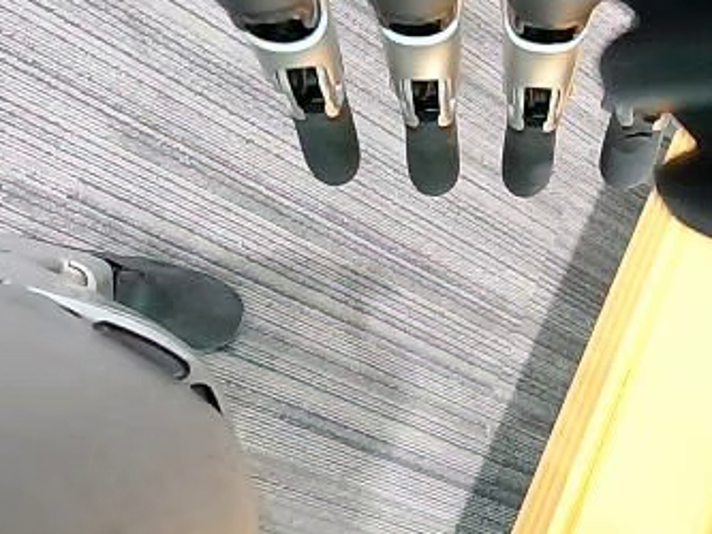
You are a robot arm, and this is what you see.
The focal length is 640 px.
pixel of the floor ... (13,13)
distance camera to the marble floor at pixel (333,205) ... can't see any marble floor
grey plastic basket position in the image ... no grey plastic basket in view
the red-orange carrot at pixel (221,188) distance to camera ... not in this picture
